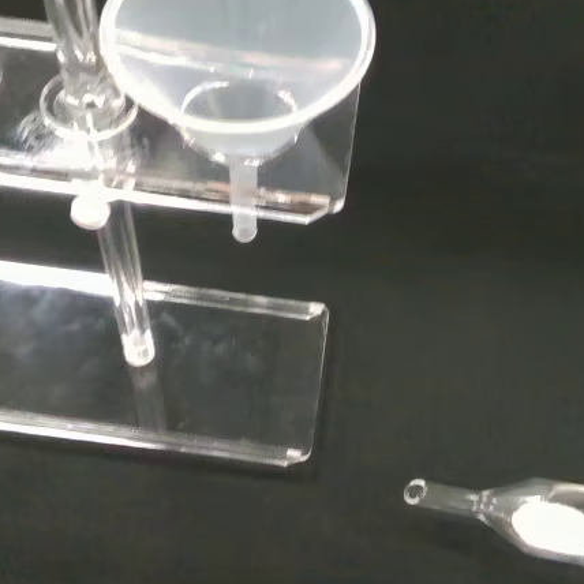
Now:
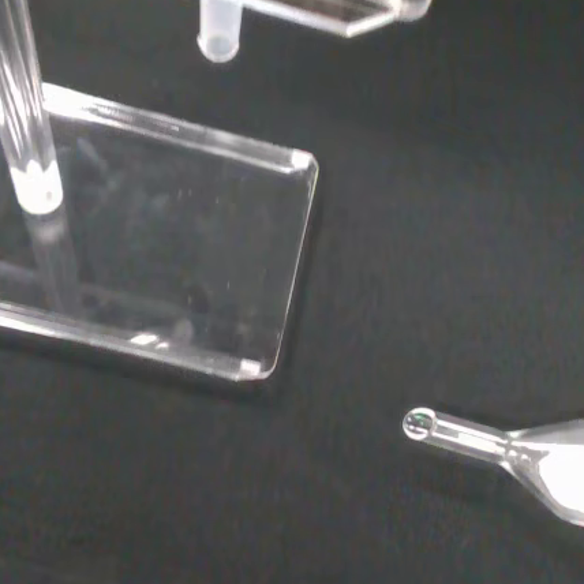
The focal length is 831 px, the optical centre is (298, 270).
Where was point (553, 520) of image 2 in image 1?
[524, 558]
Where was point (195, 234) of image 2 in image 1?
[246, 370]
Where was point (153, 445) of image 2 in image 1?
[226, 519]
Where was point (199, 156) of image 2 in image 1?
[245, 315]
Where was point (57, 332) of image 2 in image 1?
[157, 445]
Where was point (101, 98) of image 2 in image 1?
[176, 285]
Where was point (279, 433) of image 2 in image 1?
[314, 504]
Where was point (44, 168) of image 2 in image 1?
[142, 335]
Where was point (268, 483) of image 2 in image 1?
[309, 540]
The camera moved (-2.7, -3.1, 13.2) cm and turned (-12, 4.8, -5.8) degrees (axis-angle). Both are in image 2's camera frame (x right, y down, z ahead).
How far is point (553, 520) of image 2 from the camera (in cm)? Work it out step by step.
In image 1: (524, 558)
Lens distortion: small
With the camera's turn undone = (524, 558) rotated by (12, -4.8, 5.8) degrees = (422, 387)
Shift in y = 387 - 520 = -133 px
Pixels from centre = 387 - 270 = 117 px
Depth = (focal length × move down - pixels from centre × move ahead) / shift = (831 × (-3.1) - 117 × 13.2) / (-133) = (-2576.1 - 1544.4) / (-133) = -4120.5 / (-133) = 31.0 cm
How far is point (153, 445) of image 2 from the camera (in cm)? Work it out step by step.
In image 1: (226, 519)
Lens distortion: small
With the camera's turn undone = (226, 519) rotated by (12, -4.8, 5.8) degrees = (144, 328)
Shift in y = 328 - 445 = -117 px
Pixels from centre = 328 - 270 = 58 px
Depth = (focal length × move down - pixels from centre × move ahead) / shift = (831 × (-3.1) - 58 × 13.2) / (-117) = (-2576.1 - 765.6) / (-117) = -3341.7 / (-117) = 28.6 cm
